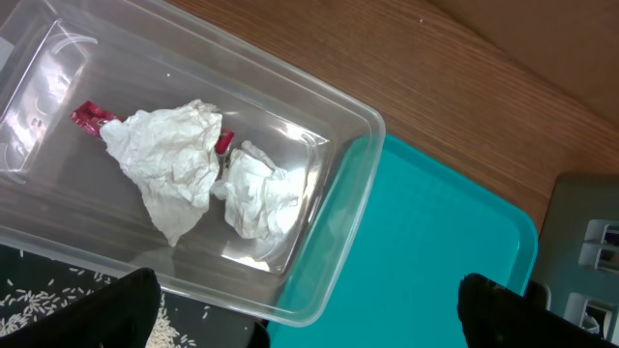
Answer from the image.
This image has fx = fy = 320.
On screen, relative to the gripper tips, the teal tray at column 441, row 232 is higher.
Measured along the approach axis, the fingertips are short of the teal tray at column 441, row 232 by 255 mm.
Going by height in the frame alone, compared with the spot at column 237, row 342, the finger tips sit higher.
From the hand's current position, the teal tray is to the right.
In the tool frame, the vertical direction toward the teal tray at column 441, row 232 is down.
